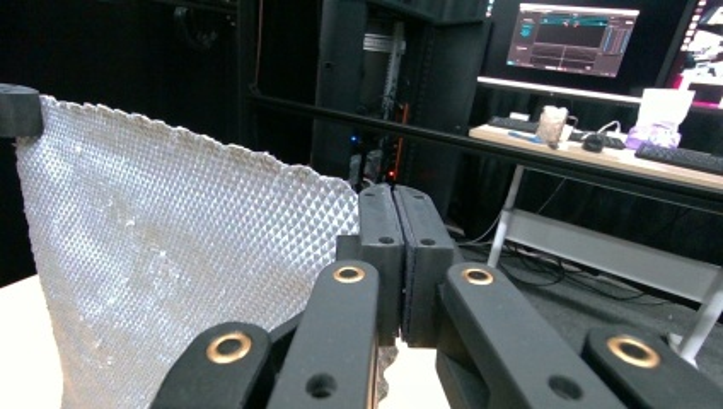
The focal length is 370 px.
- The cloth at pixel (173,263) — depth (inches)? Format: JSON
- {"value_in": 7.2}
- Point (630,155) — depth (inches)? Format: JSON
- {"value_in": 42.9}
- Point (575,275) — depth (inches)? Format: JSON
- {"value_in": 71.9}
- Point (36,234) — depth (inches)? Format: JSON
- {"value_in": 8.1}
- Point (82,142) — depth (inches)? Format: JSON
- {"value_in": 7.4}
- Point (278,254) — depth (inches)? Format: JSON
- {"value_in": 6.1}
